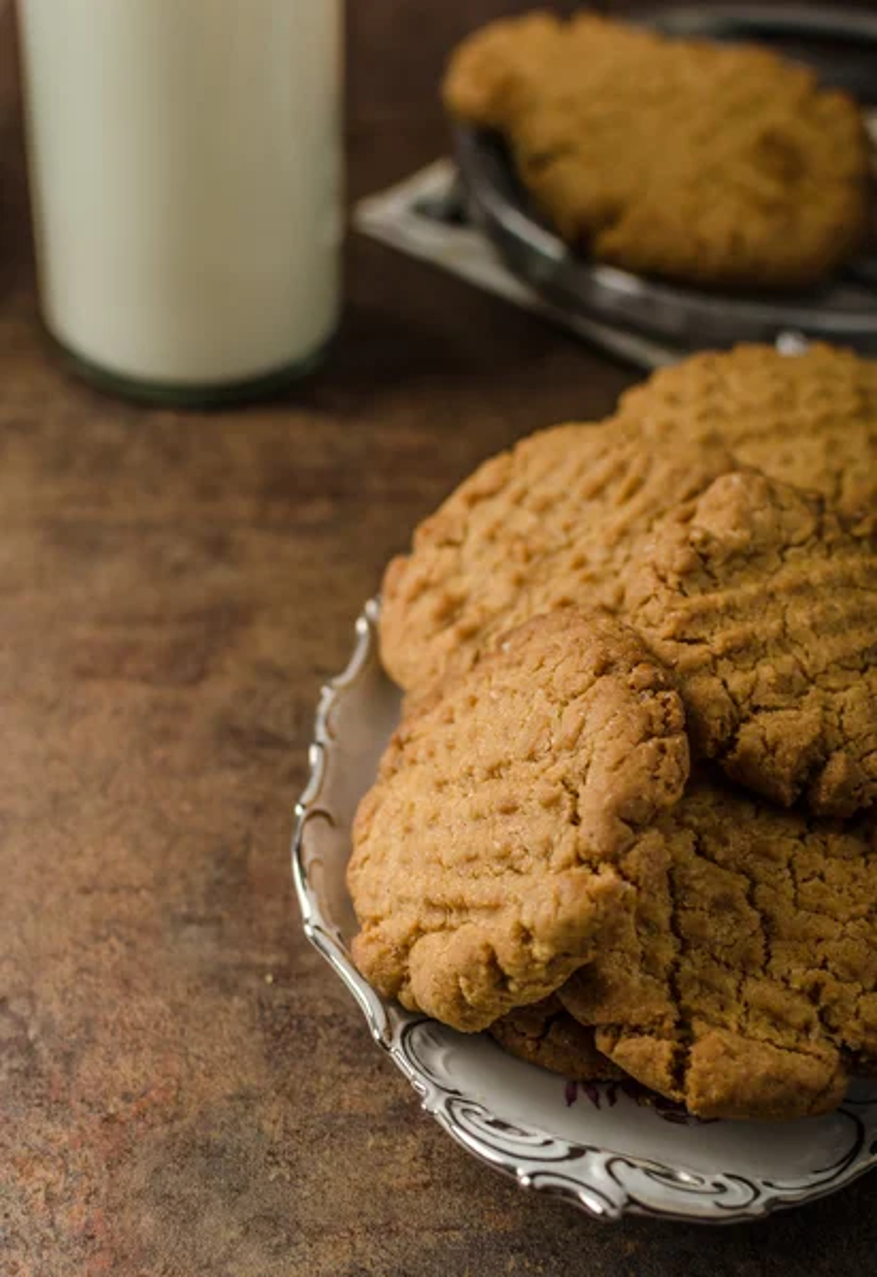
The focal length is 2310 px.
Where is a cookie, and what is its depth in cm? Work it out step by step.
Location: (514, 818)
Edges: (407, 1005), (624, 626)
Span in the image = √((624 - 407)² + (1005 - 626)²) = 437 px
Real span ≈ 6.9 cm
Distance = focal length × real span / span in the image = 2310 × 6.9 / 437 = 36.5 cm
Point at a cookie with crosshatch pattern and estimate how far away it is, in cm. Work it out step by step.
Location: (671, 150)
Edges: (450, 64), (867, 218)
Span in the image = √((867 - 450)² + (218 - 64)²) = 445 px
Real span ≈ 10.8 cm
Distance = focal length × real span / span in the image = 2310 × 10.8 / 445 = 56.1 cm
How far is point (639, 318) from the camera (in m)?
0.542
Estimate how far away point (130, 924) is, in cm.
41.9
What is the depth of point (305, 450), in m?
0.533
